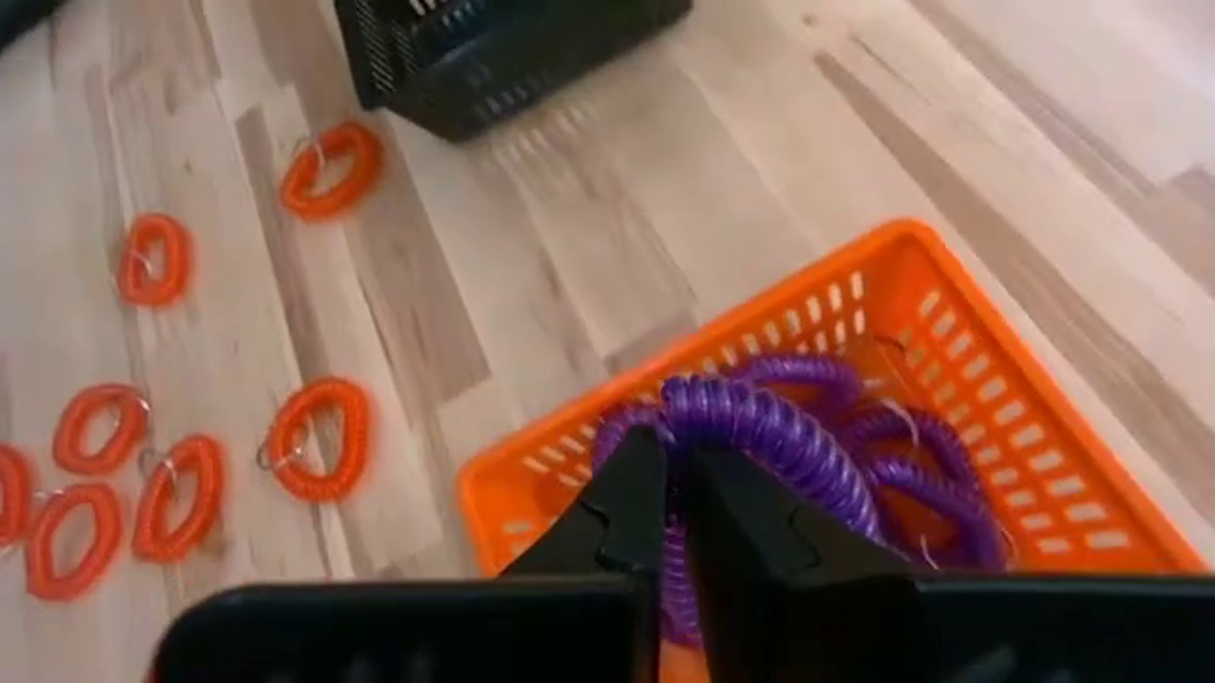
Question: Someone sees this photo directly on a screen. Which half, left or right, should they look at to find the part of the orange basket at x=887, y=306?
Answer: Right.

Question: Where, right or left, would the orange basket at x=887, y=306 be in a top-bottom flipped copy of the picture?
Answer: Right.

